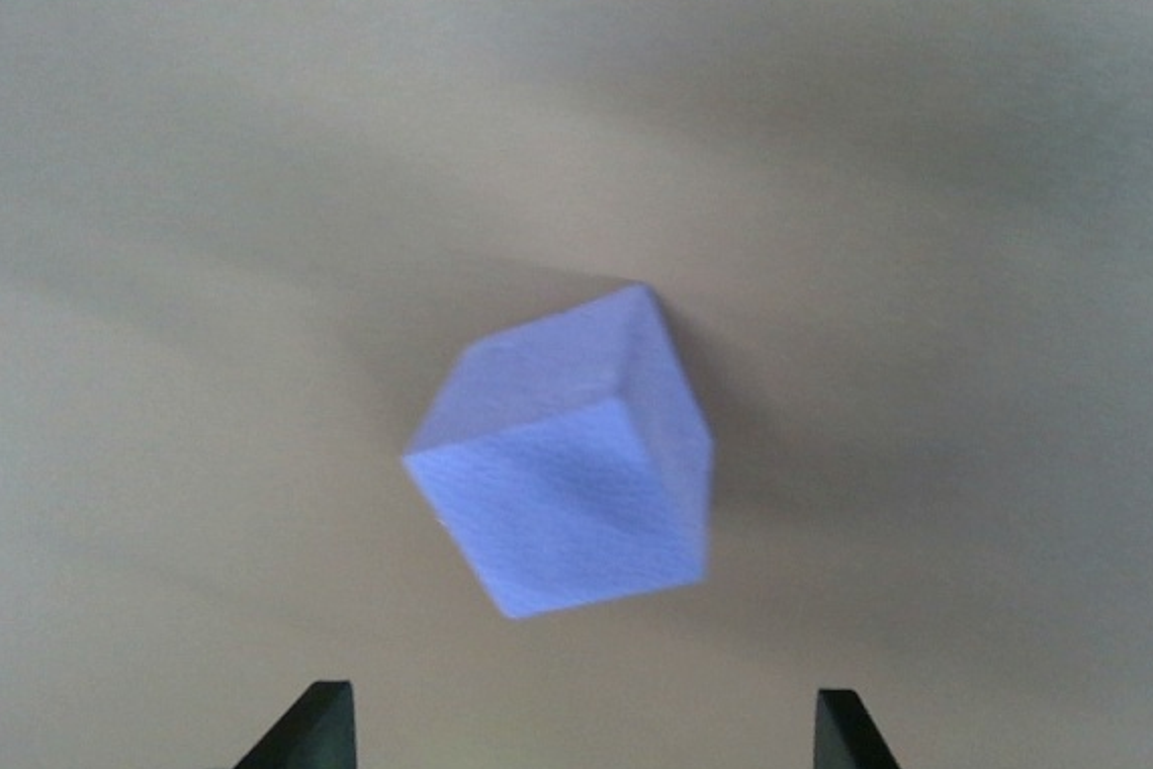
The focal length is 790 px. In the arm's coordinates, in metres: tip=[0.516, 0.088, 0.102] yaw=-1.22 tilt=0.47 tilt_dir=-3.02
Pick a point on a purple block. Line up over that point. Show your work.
Purple block: pixel (567, 476)
Where the gripper would land: (616, 571)
Gap right in the picture ~ -0.010 m
Gap up in the picture ~ 0.030 m
Picture right, in the arm's axes = (cos(yaw), sin(yaw)) = (cos(-1.22), sin(-1.22)) = (0.344, -0.939)
Picture up, in the arm's axes = (-sin(yaw), cos(yaw)) = (0.939, 0.344)
Move = gap right * picture right + gap up * picture up = -0.010 * (0.344, -0.939) + 0.030 * (0.939, 0.344) = (0.025, 0.020) m
Target = tip + move = (0.516, 0.088) + (0.025, 0.020) = (0.541, 0.108) m
Length of the move = sqrt(0.025**2 + 0.020**2) = 0.032 m
Lined up already (within 0.02 m)? 0.032 >= 0.02, so no
